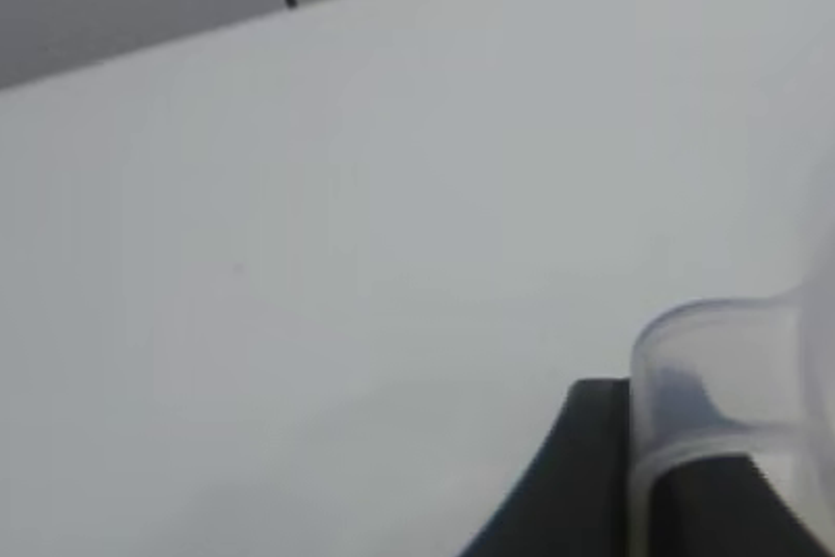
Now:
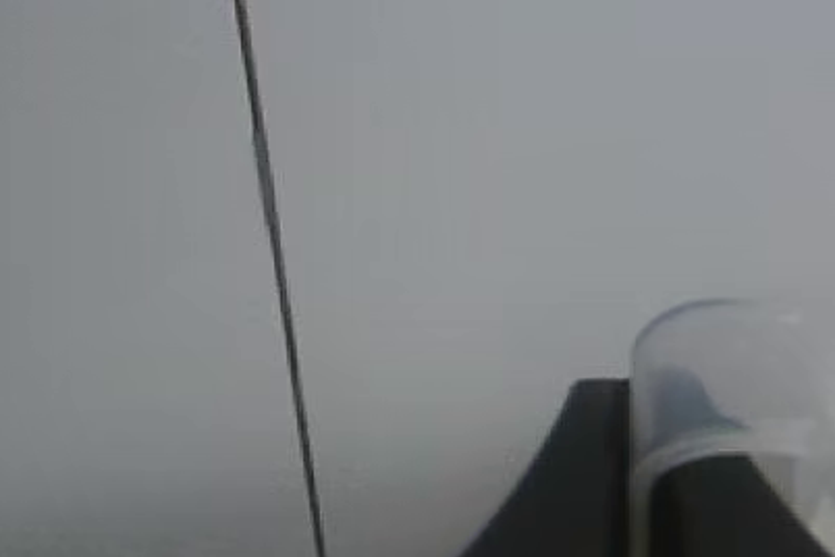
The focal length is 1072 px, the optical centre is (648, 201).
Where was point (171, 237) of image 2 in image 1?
out of view
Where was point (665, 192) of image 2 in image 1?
out of view
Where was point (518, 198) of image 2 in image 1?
out of view
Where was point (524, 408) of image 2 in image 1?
out of view
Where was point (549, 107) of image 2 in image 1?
out of view
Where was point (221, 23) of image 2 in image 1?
out of view
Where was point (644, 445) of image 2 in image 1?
on the gripper
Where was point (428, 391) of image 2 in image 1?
out of view
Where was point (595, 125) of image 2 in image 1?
out of view
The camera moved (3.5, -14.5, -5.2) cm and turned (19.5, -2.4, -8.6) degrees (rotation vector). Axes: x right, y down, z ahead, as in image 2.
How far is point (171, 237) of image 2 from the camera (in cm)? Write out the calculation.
Same point in image 1: out of view, so can't triangulate
Depth by eye: about 42.4 cm
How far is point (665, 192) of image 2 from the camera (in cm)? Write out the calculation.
Same point in image 1: out of view, so can't triangulate
Depth by eye: about 45.6 cm
